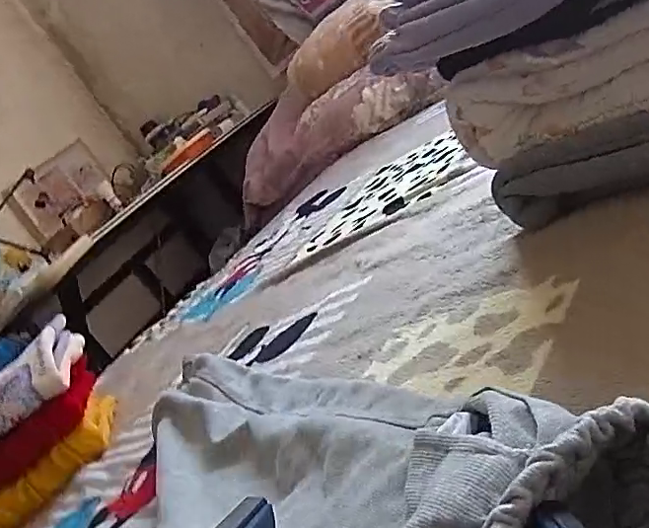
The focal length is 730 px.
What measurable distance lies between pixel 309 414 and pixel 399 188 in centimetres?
53.2

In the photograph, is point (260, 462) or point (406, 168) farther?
point (406, 168)

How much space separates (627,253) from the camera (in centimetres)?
33.7

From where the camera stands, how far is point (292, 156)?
1.59m

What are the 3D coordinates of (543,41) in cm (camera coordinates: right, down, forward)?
(12.0, -12.7, 38.9)

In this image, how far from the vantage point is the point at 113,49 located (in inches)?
92.73

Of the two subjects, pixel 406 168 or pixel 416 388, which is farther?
pixel 406 168

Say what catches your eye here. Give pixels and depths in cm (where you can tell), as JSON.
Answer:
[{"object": "desk", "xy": [134, 229]}, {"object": "elastic waistband", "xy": [539, 495], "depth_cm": 12.5}]

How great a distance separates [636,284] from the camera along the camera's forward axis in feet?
1.01

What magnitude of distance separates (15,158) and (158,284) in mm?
645

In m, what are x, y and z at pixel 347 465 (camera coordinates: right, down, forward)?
(0.009, 0.080, 0.286)

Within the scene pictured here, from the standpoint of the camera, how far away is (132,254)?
2.39 m

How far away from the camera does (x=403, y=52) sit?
441 mm

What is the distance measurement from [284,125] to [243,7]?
0.57m

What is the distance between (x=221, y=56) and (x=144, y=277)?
30.32 inches

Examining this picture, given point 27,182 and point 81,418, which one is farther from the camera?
point 27,182

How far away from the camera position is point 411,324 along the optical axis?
0.45 meters

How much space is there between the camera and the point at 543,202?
17.01 inches
